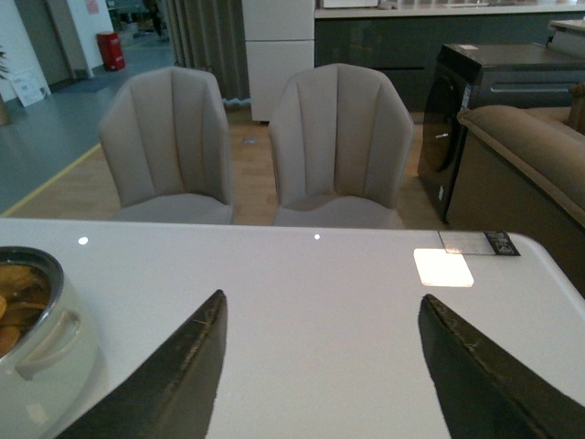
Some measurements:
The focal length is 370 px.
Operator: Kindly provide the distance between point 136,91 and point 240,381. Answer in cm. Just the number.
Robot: 108.2
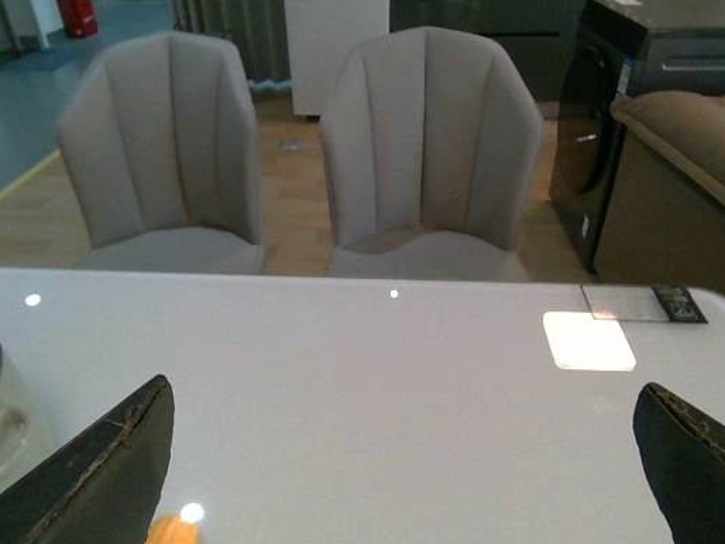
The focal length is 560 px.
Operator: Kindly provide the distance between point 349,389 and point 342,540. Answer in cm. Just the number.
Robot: 18.0
